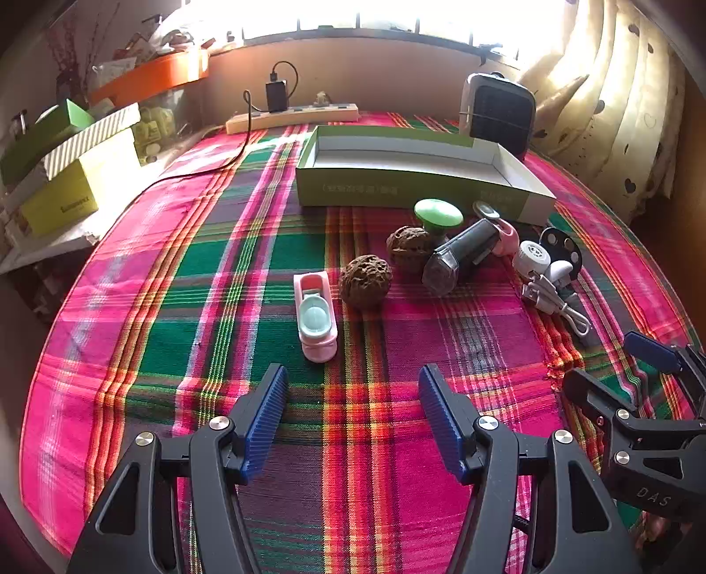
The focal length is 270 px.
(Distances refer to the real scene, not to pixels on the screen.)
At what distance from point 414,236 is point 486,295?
0.061 meters

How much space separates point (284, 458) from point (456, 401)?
0.074 m

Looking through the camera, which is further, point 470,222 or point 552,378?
point 470,222

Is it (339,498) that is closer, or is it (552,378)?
(339,498)

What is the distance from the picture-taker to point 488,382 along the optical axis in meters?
0.123

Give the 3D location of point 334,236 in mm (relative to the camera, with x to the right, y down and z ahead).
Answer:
(-14, -47, 194)

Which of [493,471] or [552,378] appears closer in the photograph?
[493,471]

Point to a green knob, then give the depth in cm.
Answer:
(438,214), 16.4 cm

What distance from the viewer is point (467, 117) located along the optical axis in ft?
1.013

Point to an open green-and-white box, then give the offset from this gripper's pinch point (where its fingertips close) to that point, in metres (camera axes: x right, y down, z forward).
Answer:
(415,186), offset (0.050, -0.125, 0.069)

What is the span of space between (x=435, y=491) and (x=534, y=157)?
0.585 meters

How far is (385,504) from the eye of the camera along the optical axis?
8.8 centimetres

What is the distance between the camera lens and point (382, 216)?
211 millimetres

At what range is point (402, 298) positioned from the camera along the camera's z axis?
0.157 m

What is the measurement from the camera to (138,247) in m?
0.193

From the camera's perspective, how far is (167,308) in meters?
0.150

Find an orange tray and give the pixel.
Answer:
(150, 77)

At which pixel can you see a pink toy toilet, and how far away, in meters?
(316,318), 0.121 meters

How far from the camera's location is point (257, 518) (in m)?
0.081

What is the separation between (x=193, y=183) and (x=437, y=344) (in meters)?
0.318

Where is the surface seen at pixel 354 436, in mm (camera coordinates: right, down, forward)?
(0, 59, 108)
